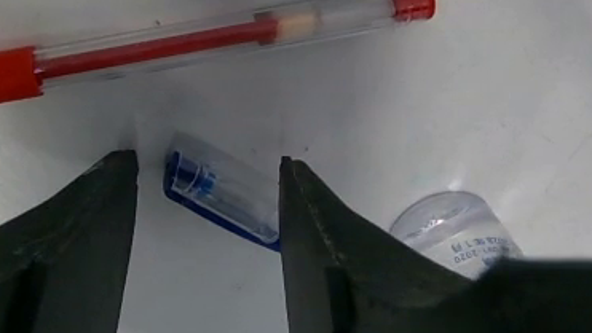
Gripper fingertips — closer to the red cap seen at (414,0) or the blue pen cap seen at (208,180)?
a: the red cap b: the blue pen cap
b
